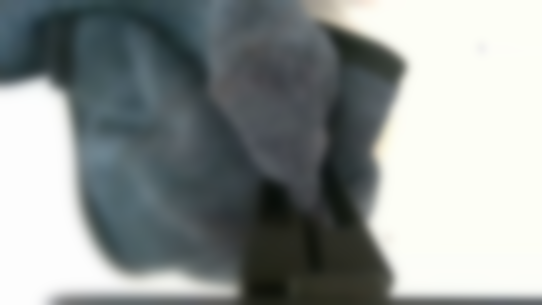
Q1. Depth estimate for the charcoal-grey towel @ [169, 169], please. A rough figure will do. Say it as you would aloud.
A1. Five inches

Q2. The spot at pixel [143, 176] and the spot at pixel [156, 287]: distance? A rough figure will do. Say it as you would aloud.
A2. Three inches

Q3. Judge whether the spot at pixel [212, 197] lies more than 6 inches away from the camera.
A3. No

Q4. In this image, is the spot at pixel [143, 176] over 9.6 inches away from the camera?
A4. No

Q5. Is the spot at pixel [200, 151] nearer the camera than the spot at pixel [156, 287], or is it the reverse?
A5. The spot at pixel [200, 151]

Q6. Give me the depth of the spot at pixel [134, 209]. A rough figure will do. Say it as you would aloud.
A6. Five inches

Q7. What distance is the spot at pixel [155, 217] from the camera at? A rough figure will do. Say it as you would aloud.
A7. Five inches

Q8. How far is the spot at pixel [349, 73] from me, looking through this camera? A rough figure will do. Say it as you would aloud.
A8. Four inches

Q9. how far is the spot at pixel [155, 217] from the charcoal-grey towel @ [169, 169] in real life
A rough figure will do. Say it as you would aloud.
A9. One inch

